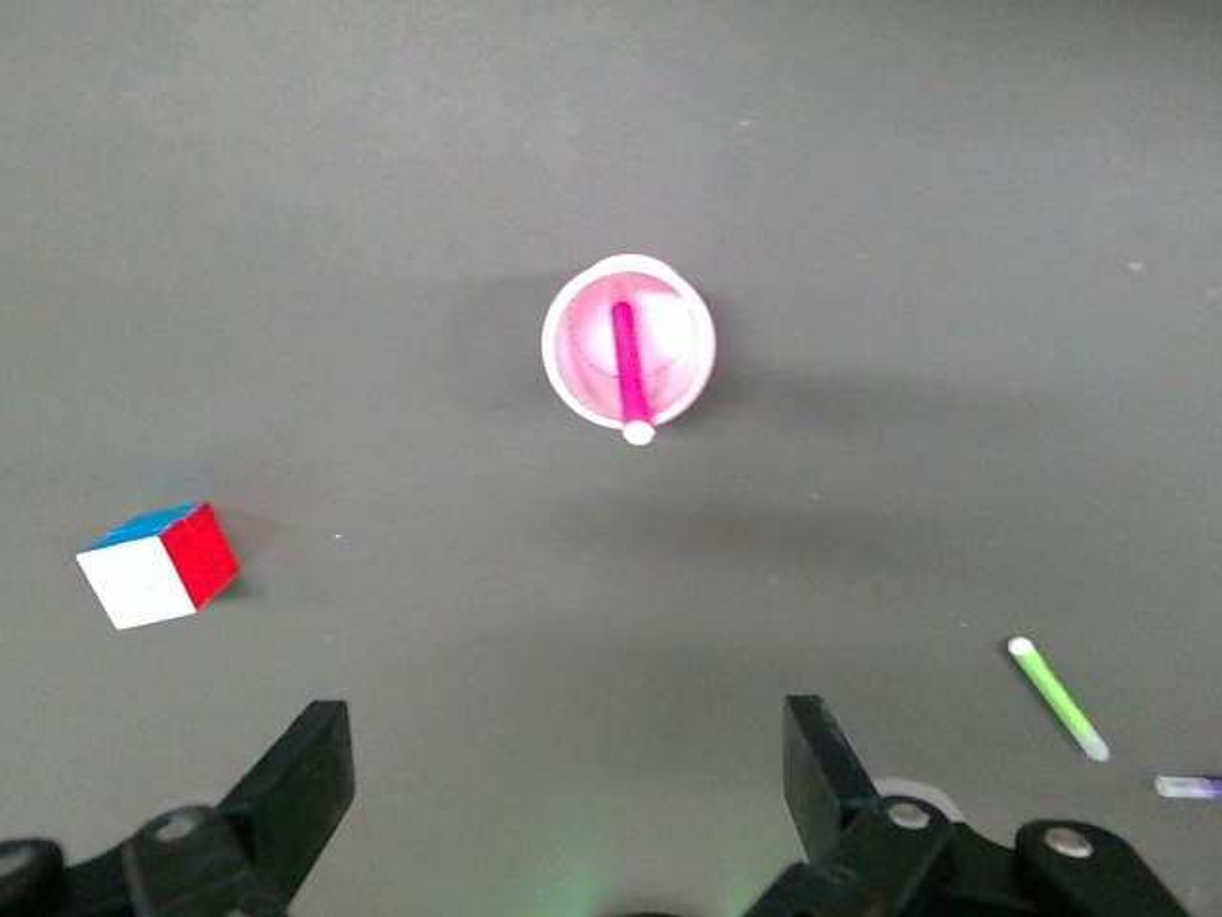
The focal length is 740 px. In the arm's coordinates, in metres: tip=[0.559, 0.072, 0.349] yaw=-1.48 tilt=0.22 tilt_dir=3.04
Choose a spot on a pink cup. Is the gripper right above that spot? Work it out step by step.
Pink cup: pixel (631, 367)
Going straight down, the gripper lands at: (623, 398)
Offset right in the picture ≈ 0.008 m
Offset up in the picture ≈ 0.035 m
Picture right, in the arm's axes = (cos(yaw), sin(yaw)) = (cos(-1.48), sin(-1.48)) = (0.091, -0.996)
Picture up, in the arm's axes = (-sin(yaw), cos(yaw)) = (0.996, 0.091)
Move = offset right * picture right + offset up * picture up = 0.008 * (0.091, -0.996) + 0.035 * (0.996, 0.091) = (0.036, -0.005) m
Target = tip + move = (0.559, 0.072) + (0.036, -0.005) = (0.595, 0.067) m
Length of the move = sqrt(0.036^2 + (-0.005)^2) = 0.036 m
Lined up (within 0.02 m)? 0.036 >= 0.02, so no
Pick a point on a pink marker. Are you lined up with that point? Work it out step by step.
Pink marker: pixel (634, 405)
Going straight down, the gripper lands at: (623, 398)
Offset right in the picture ≈ 0.011 m
Offset up in the picture ≈ 0.019 m
Picture right, in the arm's axes = (cos(yaw), sin(yaw)) = (cos(-1.48), sin(-1.48)) = (0.091, -0.996)
Picture up, in the arm's axes = (-sin(yaw), cos(yaw)) = (0.996, 0.091)
Move = offset right * picture right + offset up * picture up = 0.011 * (0.091, -0.996) + 0.019 * (0.996, 0.091) = (0.020, -0.009) m
Target = tip + move = (0.559, 0.072) + (0.020, -0.009) = (0.579, 0.063) m
Length of the move = sqrt(0.020^2 + (-0.009)^2) = 0.022 m
Lined up (within 0.02 m)? 0.022 >= 0.02, so no
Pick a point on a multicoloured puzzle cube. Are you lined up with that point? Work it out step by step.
Multicoloured puzzle cube: pixel (155, 572)
Going straight down, the gripper lands at: (623, 398)
Offset right in the picture ≈ -0.312 m
Offset up in the picture ≈ -0.101 m
Picture right, in the arm's axes = (cos(yaw), sin(yaw)) = (cos(-1.48), sin(-1.48)) = (0.091, -0.996)
Picture up, in the arm's axes = (-sin(yaw), cos(yaw)) = (0.996, 0.091)
Move = offset right * picture right + offset up * picture up = -0.312 * (0.091, -0.996) + (-0.101) * (0.996, 0.091) = (-0.129, 0.302) m
Target = tip + move = (0.559, 0.072) + (-0.129, 0.302) = (0.430, 0.374) m
Length of the move = sqrt((-0.129)^2 + 0.302^2) = 0.328 m
Lined up (within 0.02 m)? 0.328 >= 0.02, so no
